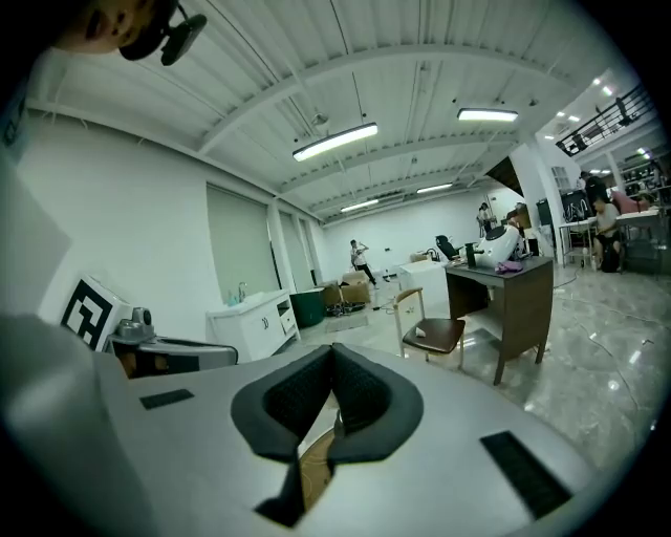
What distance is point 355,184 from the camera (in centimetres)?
378.7

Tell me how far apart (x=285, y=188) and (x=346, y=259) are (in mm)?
2715

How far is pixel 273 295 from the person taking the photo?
78.48 inches

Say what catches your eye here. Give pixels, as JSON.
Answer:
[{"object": "dark desk", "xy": [504, 294]}]

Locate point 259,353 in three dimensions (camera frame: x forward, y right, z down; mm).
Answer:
(1432, -764, 923)

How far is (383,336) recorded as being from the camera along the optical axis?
1780mm

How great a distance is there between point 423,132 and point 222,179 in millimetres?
3388

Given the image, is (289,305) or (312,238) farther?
(312,238)

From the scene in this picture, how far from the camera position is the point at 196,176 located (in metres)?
1.491

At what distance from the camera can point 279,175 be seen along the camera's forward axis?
2.732 meters

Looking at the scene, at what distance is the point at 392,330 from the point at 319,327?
1.207 m

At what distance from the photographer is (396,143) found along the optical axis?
235.5 centimetres

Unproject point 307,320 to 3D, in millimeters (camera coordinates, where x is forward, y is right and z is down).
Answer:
(2632, -439, 956)

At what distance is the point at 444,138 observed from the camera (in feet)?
7.059

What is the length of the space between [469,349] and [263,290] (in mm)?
2950

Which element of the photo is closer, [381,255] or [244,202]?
[244,202]

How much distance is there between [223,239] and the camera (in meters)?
2.053

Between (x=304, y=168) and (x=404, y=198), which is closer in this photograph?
(x=304, y=168)
